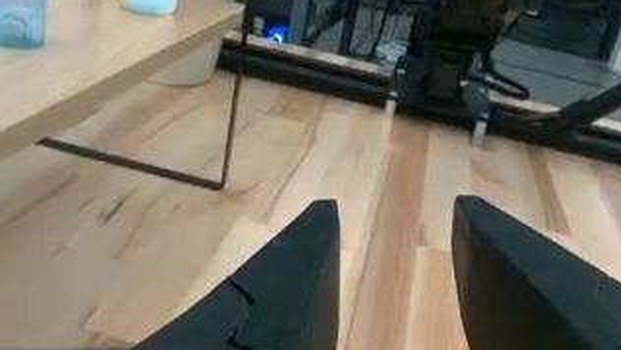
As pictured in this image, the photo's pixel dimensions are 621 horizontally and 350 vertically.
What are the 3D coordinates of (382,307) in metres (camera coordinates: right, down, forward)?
(0.046, 0.083, 0.412)

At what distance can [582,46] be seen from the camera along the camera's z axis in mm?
3860

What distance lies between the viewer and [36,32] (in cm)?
28.4

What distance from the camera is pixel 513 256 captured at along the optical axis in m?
0.081

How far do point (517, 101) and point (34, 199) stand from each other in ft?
1.902

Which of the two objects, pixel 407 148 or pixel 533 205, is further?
pixel 407 148

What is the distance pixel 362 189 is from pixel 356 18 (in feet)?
6.491

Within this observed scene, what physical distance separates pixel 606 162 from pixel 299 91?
373 mm

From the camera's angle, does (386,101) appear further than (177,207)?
Yes

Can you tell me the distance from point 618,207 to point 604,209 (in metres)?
0.022

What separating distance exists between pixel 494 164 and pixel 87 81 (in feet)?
1.630

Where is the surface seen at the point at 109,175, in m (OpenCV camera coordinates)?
(-0.156, 0.000, 0.501)

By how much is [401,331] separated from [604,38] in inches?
156.21

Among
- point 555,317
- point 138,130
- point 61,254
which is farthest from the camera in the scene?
point 138,130

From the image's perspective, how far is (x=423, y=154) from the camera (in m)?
0.655

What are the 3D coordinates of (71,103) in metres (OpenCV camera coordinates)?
(-0.092, -0.028, 0.247)

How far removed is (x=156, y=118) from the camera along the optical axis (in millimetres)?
617

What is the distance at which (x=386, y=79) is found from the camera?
0.794 m

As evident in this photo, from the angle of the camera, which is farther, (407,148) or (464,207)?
(407,148)

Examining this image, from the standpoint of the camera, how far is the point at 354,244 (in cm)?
47.5

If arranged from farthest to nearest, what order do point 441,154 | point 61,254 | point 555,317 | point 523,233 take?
point 441,154 > point 61,254 > point 523,233 > point 555,317

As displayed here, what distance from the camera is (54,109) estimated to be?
0.780 feet

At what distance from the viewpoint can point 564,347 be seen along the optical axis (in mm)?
66
